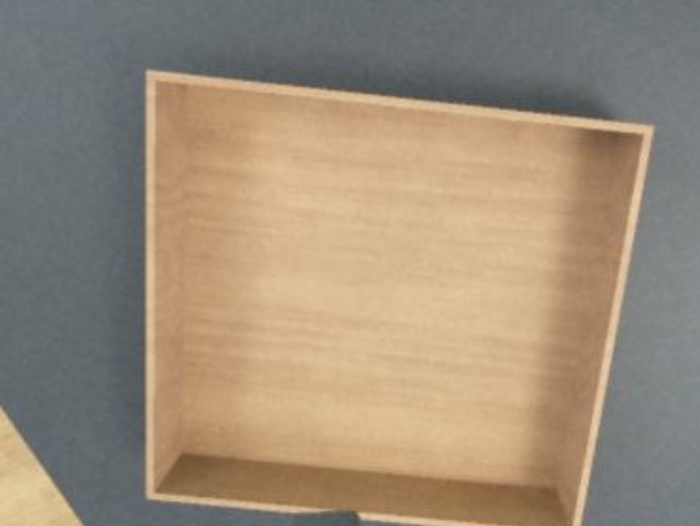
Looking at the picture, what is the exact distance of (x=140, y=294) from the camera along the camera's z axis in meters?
0.47

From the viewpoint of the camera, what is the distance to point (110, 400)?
0.49 metres

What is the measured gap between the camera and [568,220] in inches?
17.09

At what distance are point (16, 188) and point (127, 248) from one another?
0.230 ft

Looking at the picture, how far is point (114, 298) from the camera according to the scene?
47.2 cm

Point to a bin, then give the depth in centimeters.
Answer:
(381, 301), 45.4 centimeters

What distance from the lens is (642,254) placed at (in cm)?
43.6

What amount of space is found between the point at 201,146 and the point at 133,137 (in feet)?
0.13

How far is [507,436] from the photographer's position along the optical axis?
18.20 inches

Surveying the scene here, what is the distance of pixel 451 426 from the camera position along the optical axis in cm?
46.5

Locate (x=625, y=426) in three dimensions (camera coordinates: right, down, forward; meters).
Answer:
(0.173, 0.103, 0.457)

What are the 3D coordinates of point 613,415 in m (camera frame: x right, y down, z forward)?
(0.166, 0.095, 0.456)

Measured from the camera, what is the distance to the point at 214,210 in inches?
17.85
